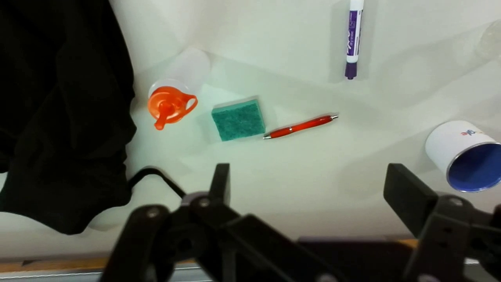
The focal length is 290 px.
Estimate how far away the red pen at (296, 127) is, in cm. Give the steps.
Real size: about 13.8 cm
Opposite edges: (263, 137), (338, 115)
Size in pixels = sqrt((338 - 263)^2 + (137 - 115)^2) = 78 px
Depth = focal length * real size / size in pixels = 290 * 13.8 / 78 = 51.3 cm
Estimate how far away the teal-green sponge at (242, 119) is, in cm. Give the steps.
Real size: about 8.1 cm
Opposite edges: (216, 126), (261, 115)
Size in pixels = sqrt((261 - 216)^2 + (126 - 115)^2) = 46 px
Depth = focal length * real size / size in pixels = 290 * 8.1 / 46 = 51.1 cm
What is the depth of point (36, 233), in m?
0.687
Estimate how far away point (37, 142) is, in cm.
42.9
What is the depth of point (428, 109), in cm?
49.3
